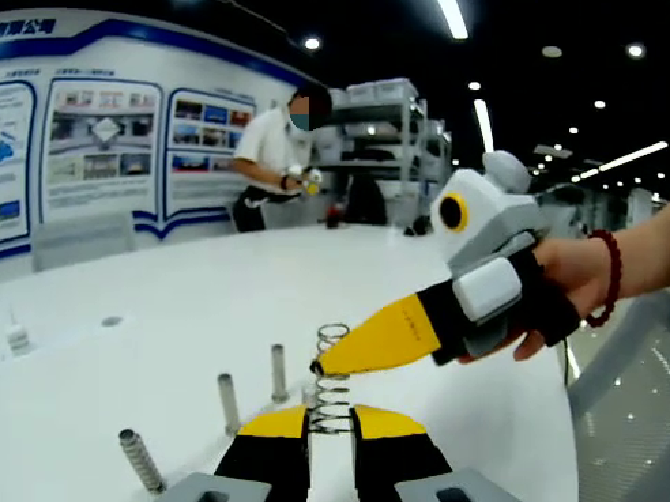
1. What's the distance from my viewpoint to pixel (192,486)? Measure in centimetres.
Looks like 4.5 cm.
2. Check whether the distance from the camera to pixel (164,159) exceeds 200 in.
No
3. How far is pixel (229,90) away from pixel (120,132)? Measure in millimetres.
They're about 1134 mm apart.
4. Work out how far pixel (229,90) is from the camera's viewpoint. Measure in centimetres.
228.8 cm from the camera.
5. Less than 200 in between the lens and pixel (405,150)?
Yes
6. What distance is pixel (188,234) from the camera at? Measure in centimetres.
223.9 cm or so.
